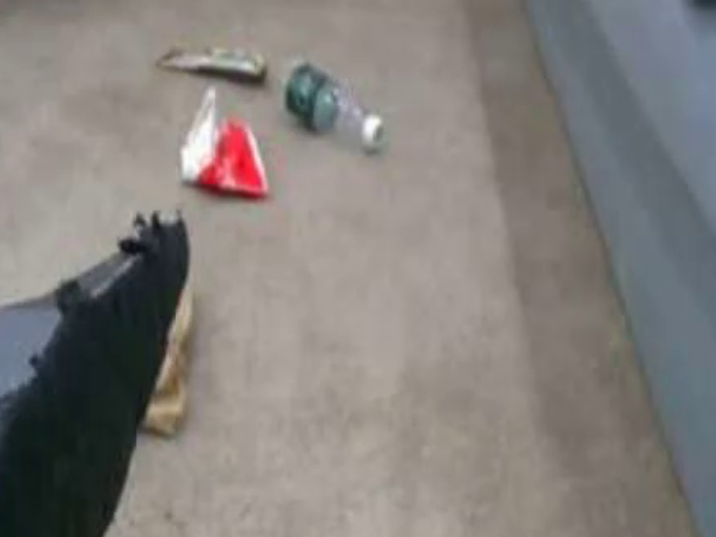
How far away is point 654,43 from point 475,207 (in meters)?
0.368

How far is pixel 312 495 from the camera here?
661mm

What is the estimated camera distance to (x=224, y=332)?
82.0 cm

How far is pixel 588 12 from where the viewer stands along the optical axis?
959mm

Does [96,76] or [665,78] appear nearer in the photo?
[665,78]

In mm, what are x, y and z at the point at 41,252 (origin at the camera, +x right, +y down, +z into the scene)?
(-341, -14, 917)

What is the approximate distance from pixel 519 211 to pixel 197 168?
1.348 feet

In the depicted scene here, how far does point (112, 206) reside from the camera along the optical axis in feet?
3.282

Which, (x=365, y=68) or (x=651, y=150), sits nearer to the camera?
(x=651, y=150)

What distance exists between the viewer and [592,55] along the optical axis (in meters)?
0.961

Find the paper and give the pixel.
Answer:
(169, 390)

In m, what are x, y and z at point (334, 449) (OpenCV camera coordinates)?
(-0.018, 0.117, 0.702)

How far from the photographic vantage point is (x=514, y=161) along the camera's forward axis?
3.657ft

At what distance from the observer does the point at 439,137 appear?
117.1cm

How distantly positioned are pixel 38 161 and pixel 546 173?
67.1 cm

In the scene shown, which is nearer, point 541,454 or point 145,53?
point 541,454

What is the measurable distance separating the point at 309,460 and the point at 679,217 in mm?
351

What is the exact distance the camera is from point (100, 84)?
4.153ft
